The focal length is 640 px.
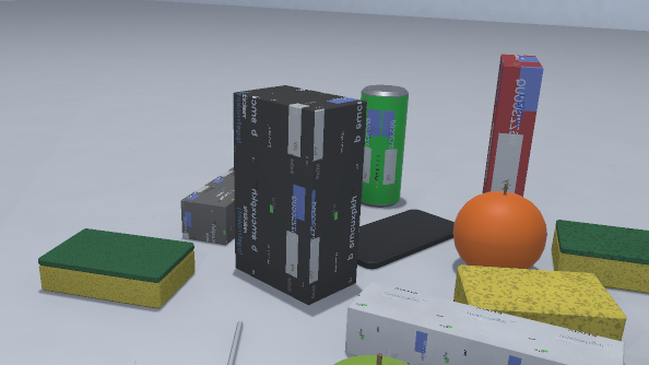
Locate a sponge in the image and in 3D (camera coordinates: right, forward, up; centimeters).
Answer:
(118,267), at (-16.6, 50.3, -6.8)

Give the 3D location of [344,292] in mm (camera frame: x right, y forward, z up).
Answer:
(17, 542, -94)

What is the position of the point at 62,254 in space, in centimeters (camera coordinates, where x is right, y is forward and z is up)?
(-21.9, 52.1, -6.0)

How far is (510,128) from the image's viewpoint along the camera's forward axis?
625mm

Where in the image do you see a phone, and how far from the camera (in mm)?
(400, 237), 640 mm

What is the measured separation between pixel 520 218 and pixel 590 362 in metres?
0.178

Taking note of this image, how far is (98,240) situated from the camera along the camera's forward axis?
0.550 metres

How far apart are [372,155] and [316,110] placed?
26.5 cm

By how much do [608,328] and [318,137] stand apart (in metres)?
0.245

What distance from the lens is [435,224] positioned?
2.225ft

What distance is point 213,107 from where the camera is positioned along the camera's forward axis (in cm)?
125.7

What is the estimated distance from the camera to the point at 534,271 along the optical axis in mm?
511

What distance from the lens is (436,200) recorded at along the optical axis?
777 mm

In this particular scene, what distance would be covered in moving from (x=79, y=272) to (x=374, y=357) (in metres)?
0.291

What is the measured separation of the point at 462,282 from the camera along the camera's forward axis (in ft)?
1.608

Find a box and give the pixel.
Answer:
(512,124)

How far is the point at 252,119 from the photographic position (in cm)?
51.7
